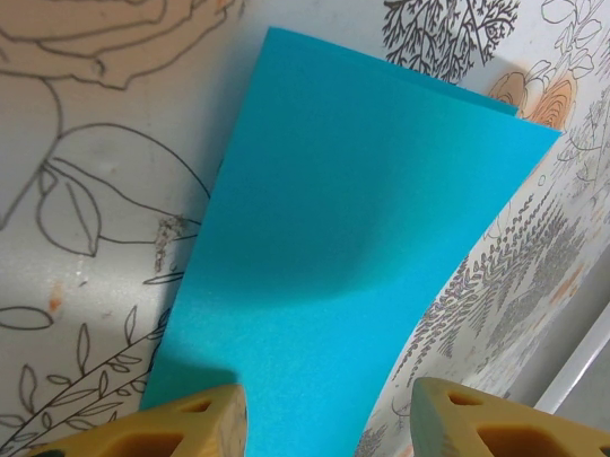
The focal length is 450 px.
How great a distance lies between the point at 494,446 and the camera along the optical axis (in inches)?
2.77

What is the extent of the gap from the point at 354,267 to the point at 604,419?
69.4 cm

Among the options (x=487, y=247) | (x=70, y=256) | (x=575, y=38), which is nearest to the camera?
(x=70, y=256)

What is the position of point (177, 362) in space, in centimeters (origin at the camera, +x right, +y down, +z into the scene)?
(-2.2, 2.3, 7.7)

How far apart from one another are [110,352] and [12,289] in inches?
0.76

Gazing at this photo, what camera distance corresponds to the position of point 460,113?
8.9 centimetres

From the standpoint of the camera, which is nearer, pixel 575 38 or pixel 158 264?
pixel 158 264

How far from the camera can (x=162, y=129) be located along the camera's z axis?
0.053m

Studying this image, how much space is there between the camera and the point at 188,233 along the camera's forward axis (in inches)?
2.53

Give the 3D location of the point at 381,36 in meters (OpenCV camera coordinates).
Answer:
(0.012, -0.030, 0.070)

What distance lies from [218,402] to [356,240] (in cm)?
4.1

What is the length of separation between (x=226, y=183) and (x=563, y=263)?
349 mm

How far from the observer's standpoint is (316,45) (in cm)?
6.1

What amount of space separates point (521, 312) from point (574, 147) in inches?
6.63

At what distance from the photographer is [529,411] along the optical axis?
7.2 cm

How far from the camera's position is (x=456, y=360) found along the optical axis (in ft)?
0.809

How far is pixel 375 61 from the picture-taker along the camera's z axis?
0.234 feet

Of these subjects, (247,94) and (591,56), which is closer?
(247,94)

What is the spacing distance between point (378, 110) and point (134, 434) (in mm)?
67

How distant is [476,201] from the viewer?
11.5 centimetres

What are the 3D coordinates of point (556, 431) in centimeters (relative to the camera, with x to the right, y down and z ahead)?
(3.8, 3.1, 6.6)

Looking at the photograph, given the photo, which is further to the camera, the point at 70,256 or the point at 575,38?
the point at 575,38

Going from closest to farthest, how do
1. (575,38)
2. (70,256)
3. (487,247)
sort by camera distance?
(70,256) → (575,38) → (487,247)
